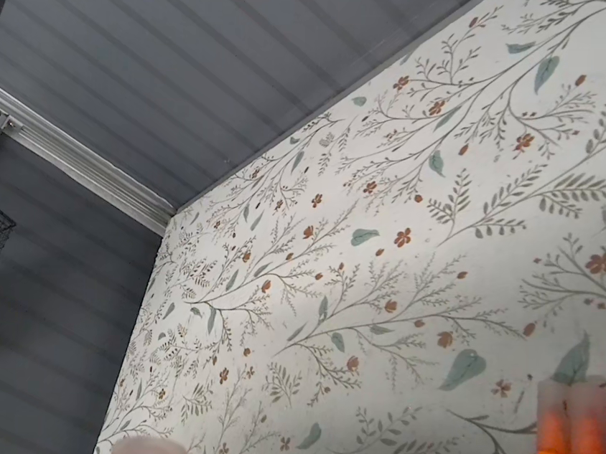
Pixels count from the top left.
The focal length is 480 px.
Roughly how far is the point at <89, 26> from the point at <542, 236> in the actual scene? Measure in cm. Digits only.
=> 59.1
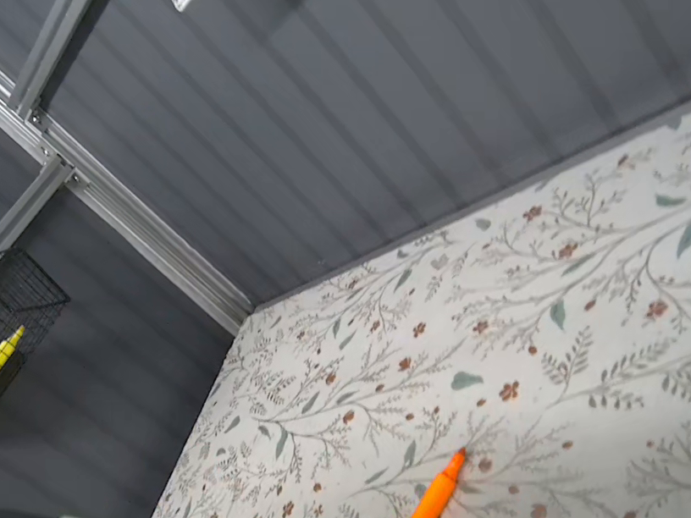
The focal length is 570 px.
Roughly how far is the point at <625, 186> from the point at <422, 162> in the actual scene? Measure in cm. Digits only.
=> 22.6
